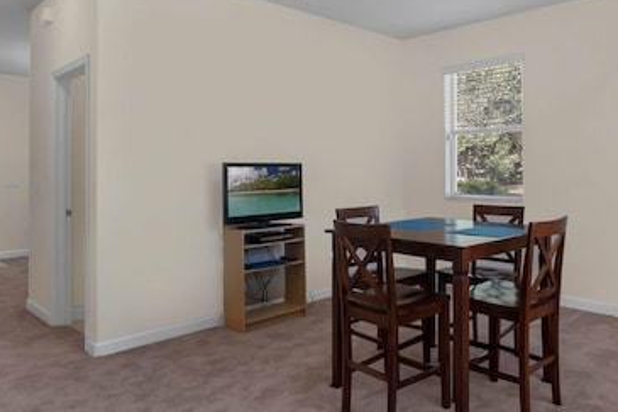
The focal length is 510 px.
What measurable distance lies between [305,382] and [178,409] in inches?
26.5

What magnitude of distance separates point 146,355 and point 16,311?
6.69 feet

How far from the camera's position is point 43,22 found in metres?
4.64

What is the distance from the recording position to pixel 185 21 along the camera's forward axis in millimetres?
4014

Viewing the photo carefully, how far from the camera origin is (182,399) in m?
2.97

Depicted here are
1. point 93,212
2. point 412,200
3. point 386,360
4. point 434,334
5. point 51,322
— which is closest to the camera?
point 386,360

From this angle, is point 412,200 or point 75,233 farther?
point 412,200

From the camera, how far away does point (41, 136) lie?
15.7 ft

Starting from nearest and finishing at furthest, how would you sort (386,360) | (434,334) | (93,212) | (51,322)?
(386,360)
(434,334)
(93,212)
(51,322)

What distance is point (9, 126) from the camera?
810cm

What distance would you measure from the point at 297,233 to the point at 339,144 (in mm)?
1206

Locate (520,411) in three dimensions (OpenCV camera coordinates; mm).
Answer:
(1038, 996, 2434)

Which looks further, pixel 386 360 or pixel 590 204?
pixel 590 204

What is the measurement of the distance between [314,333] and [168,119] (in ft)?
6.35

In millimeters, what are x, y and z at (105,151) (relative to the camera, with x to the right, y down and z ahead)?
(-1354, -387, 3716)

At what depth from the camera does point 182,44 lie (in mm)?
4006

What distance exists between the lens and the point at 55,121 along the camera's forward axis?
4.54 meters

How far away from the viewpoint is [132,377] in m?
3.33

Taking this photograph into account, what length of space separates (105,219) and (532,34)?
3862 mm

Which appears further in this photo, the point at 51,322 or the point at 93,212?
the point at 51,322

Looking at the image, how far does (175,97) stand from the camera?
158 inches

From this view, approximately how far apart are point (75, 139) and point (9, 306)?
5.96 feet

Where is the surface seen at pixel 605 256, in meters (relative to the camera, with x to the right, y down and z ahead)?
(2.50, 0.44, 3.99)
